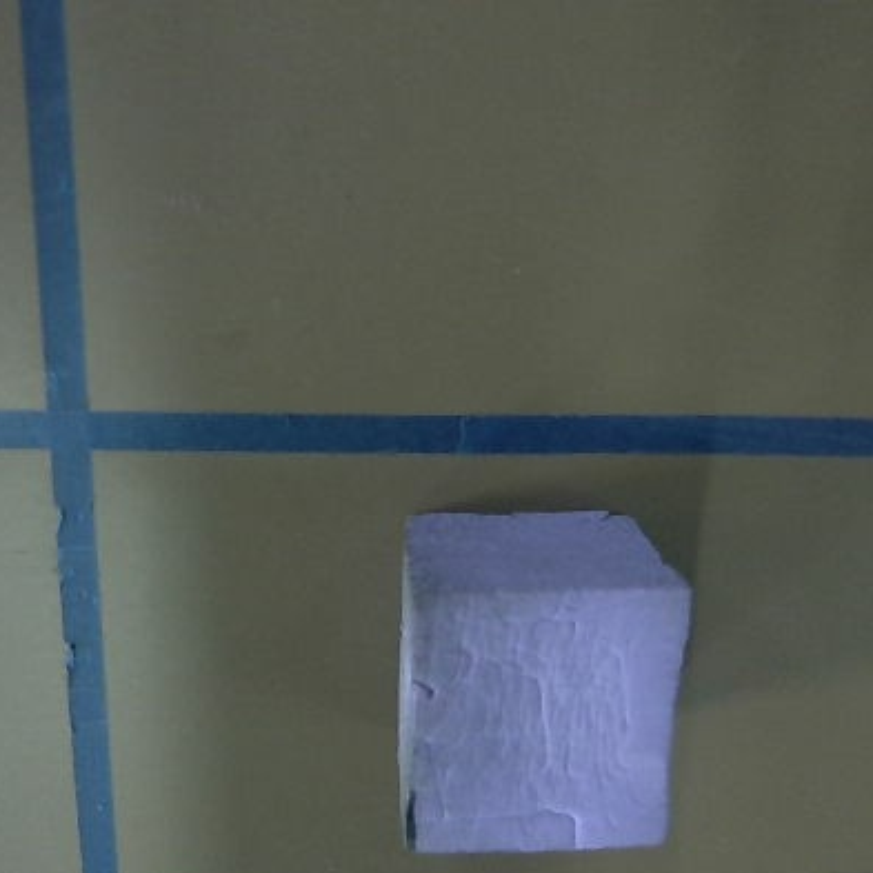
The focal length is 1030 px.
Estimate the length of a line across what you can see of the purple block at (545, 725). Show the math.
Physical size ≈ 8.1 cm
Edge pixels: (545, 514), (545, 851)
Size in the image = 851 − 514 = 337 px
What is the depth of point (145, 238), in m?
0.242
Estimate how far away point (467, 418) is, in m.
0.257
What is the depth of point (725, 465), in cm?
26.3
